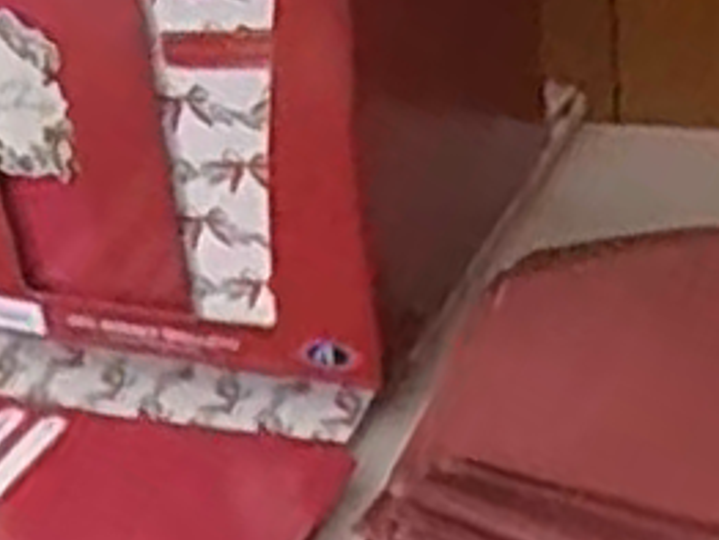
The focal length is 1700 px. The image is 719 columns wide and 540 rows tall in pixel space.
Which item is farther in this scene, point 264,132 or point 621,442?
point 264,132

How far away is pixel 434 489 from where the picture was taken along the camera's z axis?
53.8 centimetres

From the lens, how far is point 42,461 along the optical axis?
2.273ft

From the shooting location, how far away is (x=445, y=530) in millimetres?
541

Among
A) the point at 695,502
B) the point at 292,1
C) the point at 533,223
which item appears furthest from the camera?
the point at 533,223

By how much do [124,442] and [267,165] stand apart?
0.15 metres

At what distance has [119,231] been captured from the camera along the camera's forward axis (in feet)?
2.48

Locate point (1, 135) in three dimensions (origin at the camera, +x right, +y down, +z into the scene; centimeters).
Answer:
(-14.3, -5.4, 67.2)

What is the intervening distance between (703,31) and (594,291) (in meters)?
0.32

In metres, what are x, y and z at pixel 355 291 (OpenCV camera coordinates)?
(-0.002, 0.008, 0.655)

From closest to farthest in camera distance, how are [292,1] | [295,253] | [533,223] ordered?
[292,1] < [295,253] < [533,223]

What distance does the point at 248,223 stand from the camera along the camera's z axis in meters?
0.65

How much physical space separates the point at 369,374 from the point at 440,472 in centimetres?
14.0

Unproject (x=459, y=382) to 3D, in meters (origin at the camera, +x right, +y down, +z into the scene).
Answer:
(0.033, 0.037, 0.564)

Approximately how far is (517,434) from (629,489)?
0.125 feet

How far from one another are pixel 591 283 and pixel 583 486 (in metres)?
0.11

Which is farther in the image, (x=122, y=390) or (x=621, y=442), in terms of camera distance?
(x=122, y=390)

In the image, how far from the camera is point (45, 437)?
67.9cm

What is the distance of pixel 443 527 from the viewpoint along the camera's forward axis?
0.54 meters

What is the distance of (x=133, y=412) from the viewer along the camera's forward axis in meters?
0.70

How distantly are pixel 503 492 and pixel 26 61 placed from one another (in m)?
0.26

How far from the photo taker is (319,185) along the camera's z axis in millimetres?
635

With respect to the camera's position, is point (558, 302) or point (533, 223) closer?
point (558, 302)
